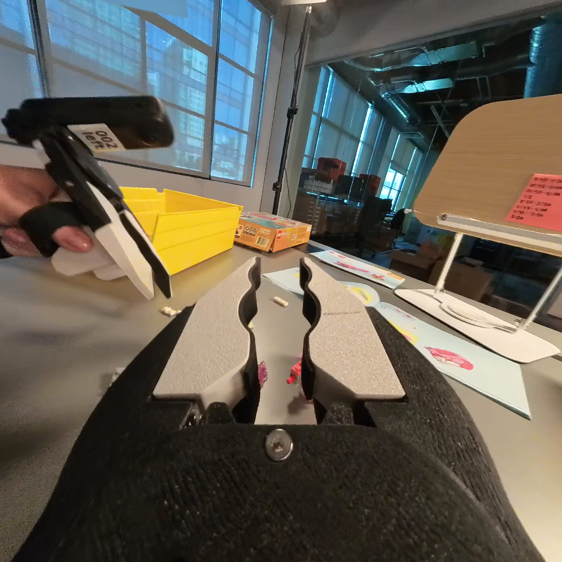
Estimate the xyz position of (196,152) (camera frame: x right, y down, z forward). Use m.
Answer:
(-1.076, -1.633, 2.994)

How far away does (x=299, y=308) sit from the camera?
35.4cm

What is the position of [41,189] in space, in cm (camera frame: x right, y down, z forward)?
(-19.6, -7.5, 19.3)

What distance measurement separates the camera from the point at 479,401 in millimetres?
239

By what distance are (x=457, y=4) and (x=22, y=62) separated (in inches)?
143.58

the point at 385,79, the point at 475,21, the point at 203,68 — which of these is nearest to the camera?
the point at 475,21

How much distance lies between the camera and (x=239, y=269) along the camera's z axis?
121mm

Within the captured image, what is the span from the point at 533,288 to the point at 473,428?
4.475 metres

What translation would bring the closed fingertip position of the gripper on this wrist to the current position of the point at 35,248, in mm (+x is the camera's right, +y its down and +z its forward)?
(-206, -14, 45)

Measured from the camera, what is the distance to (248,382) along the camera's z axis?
0.241ft

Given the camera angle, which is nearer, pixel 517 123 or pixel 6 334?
pixel 6 334

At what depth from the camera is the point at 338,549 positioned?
0.038m

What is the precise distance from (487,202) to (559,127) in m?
0.130

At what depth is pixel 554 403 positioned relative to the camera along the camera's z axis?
0.256 m

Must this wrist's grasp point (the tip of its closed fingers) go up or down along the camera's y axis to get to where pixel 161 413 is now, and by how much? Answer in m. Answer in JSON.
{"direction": "down", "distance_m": 0.047}

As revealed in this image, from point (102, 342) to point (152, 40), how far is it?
3400mm

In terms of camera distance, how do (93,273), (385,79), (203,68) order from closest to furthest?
(93,273) < (203,68) < (385,79)

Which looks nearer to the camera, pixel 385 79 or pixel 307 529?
pixel 307 529

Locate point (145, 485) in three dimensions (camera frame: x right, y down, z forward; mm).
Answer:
(-26, 39, 45)

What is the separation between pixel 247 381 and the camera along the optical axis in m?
0.073

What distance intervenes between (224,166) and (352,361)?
3.741 m

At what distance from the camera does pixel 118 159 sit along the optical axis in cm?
242.7

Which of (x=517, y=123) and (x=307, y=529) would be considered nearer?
(x=307, y=529)

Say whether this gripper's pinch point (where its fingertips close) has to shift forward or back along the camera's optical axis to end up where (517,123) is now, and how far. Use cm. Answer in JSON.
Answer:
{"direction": "forward", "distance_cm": 24.1}

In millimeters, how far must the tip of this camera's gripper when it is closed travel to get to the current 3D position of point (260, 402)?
118

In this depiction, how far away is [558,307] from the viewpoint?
2792mm

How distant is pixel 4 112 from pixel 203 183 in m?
1.724
